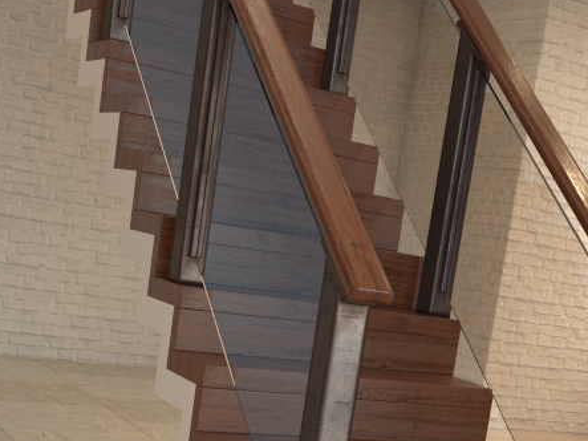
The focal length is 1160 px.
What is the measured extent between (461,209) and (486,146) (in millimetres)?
226

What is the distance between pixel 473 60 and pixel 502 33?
4.17m

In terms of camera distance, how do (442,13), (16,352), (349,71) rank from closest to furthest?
(442,13) → (349,71) → (16,352)

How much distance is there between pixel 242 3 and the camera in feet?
11.0

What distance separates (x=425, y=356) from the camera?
3.86 meters

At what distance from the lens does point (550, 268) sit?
3.43 m

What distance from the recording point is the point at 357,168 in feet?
14.9

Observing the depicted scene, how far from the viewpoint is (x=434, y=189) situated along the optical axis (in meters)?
4.08

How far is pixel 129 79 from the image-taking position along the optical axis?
4.42m

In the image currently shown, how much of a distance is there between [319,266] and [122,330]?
17.9 ft

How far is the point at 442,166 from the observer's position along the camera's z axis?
13.1 ft

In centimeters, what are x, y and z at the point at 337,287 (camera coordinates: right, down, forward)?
(10, 15, 264)

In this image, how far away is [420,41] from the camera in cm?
432

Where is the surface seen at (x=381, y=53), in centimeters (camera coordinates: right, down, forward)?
(34, -62, 456)

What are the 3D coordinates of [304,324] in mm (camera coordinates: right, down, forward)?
(25, 253, 2846)

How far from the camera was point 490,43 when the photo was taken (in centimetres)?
387

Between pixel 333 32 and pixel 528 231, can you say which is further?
pixel 333 32

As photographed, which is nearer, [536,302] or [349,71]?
[536,302]

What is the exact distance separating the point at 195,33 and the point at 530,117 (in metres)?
1.05

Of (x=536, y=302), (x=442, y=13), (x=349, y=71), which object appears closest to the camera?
(x=536, y=302)

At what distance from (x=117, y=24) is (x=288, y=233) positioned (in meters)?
1.74

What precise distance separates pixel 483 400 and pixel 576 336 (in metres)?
0.51

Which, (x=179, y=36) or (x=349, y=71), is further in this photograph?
(x=349, y=71)
